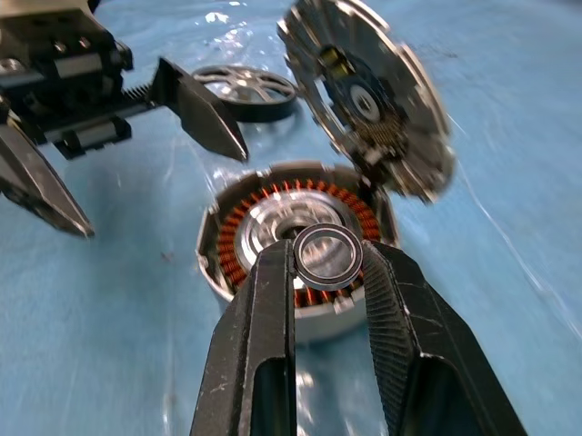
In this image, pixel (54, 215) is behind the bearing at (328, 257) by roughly 20 mm.
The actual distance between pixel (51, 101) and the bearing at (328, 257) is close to 145 mm.
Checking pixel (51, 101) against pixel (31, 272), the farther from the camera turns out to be pixel (31, 272).
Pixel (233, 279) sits 154 mm from the camera.
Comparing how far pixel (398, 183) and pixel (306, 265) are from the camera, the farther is pixel (398, 183).
